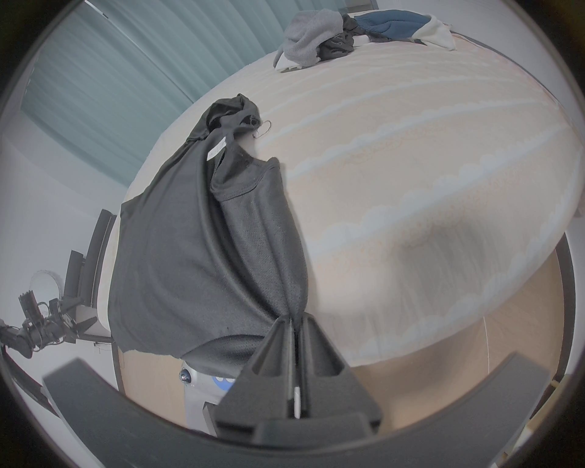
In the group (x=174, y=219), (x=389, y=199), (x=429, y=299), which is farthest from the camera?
(x=174, y=219)

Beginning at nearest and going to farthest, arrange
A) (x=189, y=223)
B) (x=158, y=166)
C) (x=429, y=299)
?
(x=429, y=299), (x=189, y=223), (x=158, y=166)

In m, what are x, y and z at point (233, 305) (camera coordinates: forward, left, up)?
(0.105, 0.043, -0.052)

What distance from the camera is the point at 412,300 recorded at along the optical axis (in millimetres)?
72

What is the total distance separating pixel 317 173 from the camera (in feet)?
0.424

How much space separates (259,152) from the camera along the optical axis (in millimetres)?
175

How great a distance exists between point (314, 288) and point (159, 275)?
0.623ft

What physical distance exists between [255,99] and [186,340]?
0.408 meters

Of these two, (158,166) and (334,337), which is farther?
(158,166)

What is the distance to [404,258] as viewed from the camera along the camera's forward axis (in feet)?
0.266

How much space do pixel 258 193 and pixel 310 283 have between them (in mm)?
84

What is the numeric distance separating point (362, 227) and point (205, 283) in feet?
0.435

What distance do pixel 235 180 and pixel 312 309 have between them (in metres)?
0.135

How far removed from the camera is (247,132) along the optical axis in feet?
0.664

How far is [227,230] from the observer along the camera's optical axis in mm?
134

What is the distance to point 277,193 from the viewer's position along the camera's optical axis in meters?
0.124

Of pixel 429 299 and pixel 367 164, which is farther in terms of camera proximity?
pixel 367 164

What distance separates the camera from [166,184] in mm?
259

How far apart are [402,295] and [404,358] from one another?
0.042 metres

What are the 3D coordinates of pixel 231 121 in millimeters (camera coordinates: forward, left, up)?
(206, 96, 177)

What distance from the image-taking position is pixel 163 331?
12.8 cm

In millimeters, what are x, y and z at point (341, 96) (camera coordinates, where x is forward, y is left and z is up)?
(159, -65, 179)
